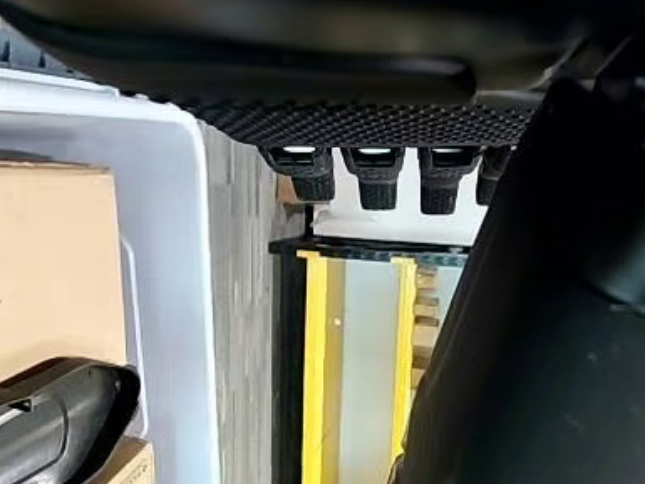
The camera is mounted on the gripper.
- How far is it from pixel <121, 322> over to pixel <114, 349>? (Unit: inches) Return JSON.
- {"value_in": 1.0}
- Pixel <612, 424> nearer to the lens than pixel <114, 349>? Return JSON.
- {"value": true}
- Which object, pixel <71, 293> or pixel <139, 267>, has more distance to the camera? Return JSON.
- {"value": "pixel <139, 267>"}
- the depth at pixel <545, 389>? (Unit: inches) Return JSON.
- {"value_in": 2.2}
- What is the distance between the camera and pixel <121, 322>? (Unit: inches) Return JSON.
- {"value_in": 20.5}
